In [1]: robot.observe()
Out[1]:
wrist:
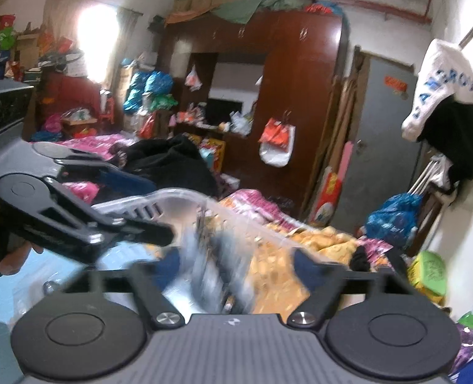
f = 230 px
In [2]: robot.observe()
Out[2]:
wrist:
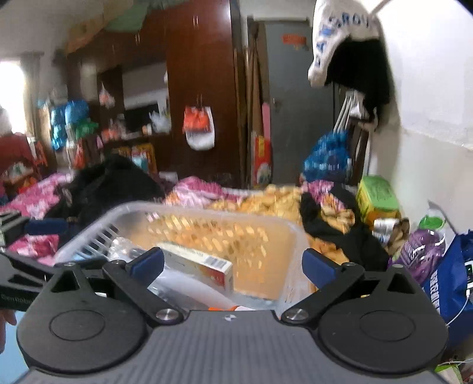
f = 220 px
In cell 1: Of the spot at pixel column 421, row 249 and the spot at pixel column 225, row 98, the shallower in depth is the spot at pixel column 421, row 249.
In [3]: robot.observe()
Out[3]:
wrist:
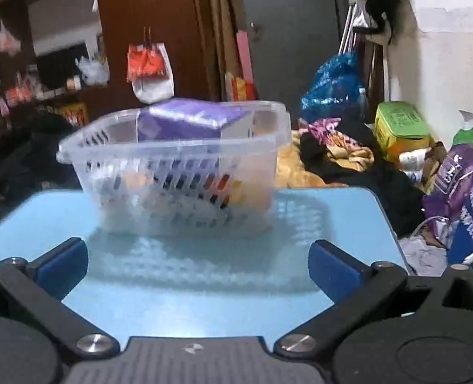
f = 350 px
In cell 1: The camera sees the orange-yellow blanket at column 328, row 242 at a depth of 1.01 m.
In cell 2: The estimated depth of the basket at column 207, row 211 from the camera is 0.32 m.
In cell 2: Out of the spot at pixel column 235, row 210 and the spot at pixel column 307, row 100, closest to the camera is the spot at pixel column 235, row 210.
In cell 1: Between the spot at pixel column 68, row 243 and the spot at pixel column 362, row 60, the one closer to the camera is the spot at pixel column 68, row 243.
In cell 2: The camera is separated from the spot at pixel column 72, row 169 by 2.38 m.
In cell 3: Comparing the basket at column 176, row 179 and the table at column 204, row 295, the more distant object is the basket.
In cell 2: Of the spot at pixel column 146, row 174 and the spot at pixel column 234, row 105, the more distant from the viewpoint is the spot at pixel column 234, row 105.
